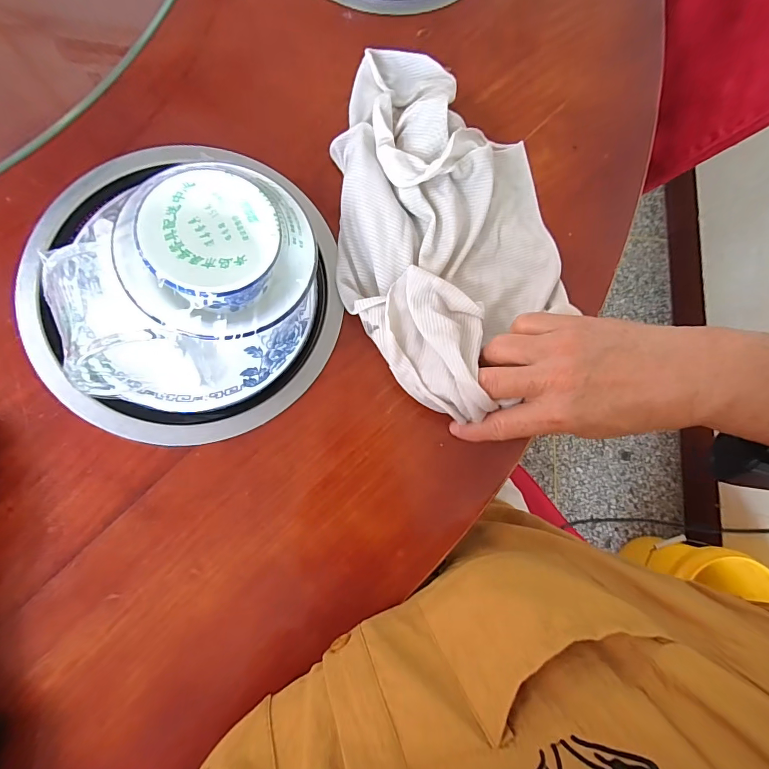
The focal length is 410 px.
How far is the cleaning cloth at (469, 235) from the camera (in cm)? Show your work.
Endpoints: (373, 48), (493, 412)
True span ≈ 27.9 cm
Span in the image = √((493 - 373)² + (412 - 48)²) = 383 px
Distance from the camera = focal length × true span / span in the image = 410 × 27.9 / 383 = 29.9 cm
